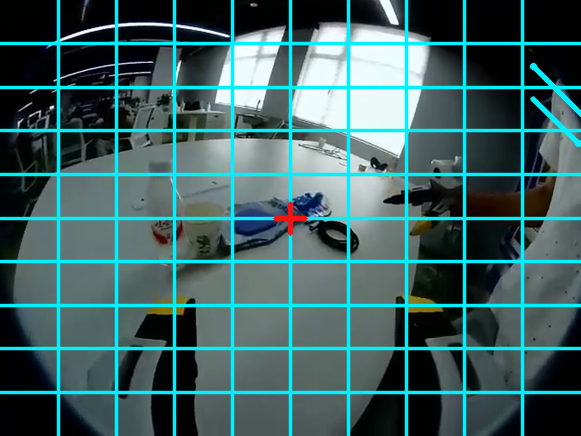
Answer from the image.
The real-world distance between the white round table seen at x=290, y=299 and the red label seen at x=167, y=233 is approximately 20.9cm.
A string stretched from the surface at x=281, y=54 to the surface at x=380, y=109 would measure 198.0cm.
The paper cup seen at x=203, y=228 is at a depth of 26.5cm.
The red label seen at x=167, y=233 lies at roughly 21.5cm from the camera.
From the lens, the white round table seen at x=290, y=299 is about 28.3cm away.
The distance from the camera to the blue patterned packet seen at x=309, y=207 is 52.8cm.
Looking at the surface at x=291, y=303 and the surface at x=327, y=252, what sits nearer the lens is the surface at x=291, y=303.
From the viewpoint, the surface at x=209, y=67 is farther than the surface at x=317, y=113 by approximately 103.2cm.
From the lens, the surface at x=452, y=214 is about 29.6cm away.
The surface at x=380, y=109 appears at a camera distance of 196.3cm.
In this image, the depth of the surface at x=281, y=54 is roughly 238.1cm.
